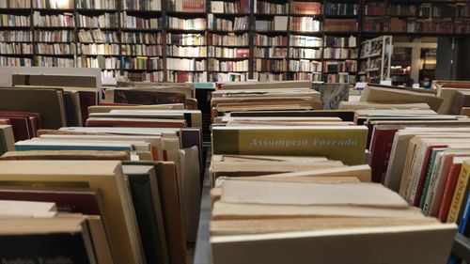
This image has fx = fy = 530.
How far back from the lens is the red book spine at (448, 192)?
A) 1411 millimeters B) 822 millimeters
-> B) 822 millimeters
